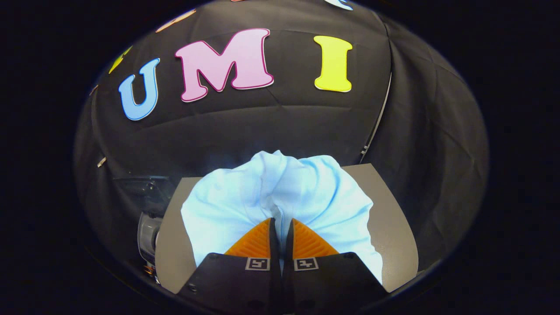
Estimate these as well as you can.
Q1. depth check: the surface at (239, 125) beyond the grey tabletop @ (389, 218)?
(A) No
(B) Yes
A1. (B)

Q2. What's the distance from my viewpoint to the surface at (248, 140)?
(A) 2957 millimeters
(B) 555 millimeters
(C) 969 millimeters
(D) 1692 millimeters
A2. (B)

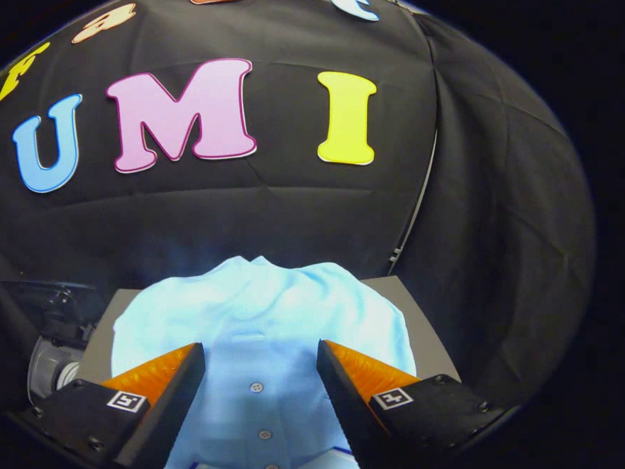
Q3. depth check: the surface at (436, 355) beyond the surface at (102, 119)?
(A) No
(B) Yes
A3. (A)

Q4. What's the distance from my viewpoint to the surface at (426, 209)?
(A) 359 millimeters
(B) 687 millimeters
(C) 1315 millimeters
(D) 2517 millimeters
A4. (B)

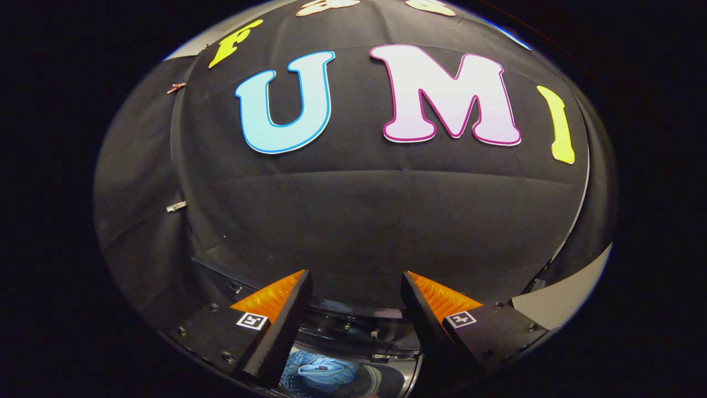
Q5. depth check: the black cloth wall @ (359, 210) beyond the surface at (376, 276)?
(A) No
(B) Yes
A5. (A)

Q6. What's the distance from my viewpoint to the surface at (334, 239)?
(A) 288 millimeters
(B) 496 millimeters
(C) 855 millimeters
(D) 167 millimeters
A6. (B)

